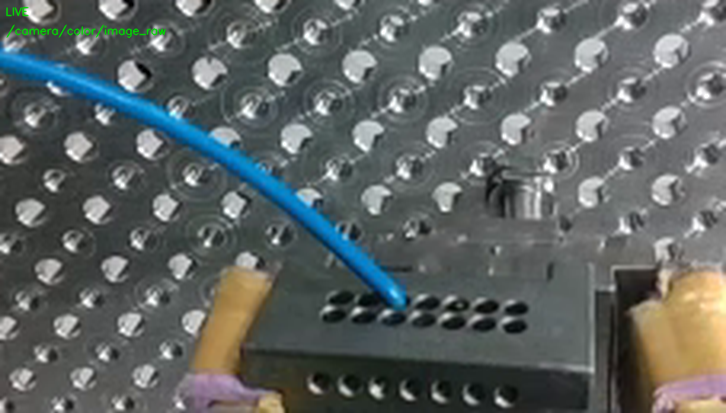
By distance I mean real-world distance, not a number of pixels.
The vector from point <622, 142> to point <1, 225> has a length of 0.178 meters.
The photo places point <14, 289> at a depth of 0.301 meters.
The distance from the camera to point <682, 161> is 0.252 meters.
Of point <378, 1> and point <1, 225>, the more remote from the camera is point <1, 225>.
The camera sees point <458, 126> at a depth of 0.255 meters.
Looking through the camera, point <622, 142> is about 0.251 meters away.
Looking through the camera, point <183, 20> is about 0.250 meters away.
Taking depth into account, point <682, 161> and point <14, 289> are 0.198 meters apart.
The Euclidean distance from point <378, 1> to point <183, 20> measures 0.050 meters.
